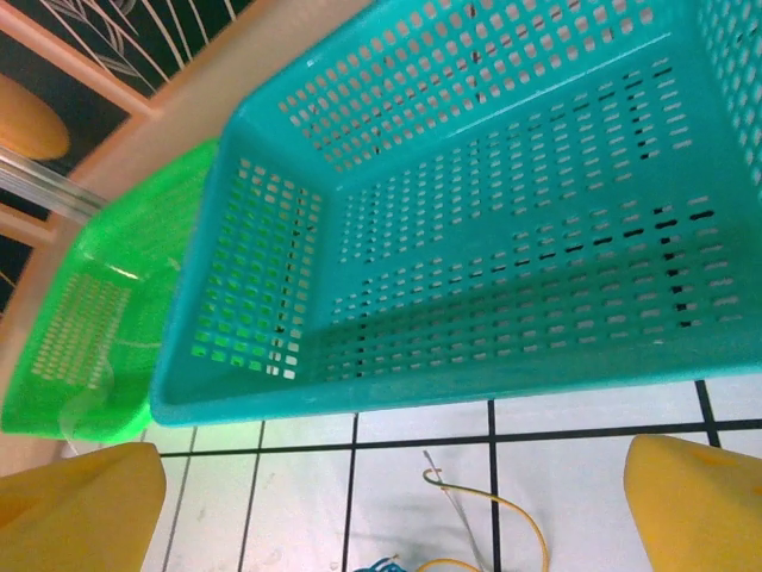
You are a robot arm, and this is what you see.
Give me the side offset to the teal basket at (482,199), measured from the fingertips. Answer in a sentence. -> Measured left/right from the fingertips, the teal basket sits 6.6 centimeters right.
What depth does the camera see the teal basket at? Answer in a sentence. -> The teal basket lies at roughly 31.8 centimeters from the camera.
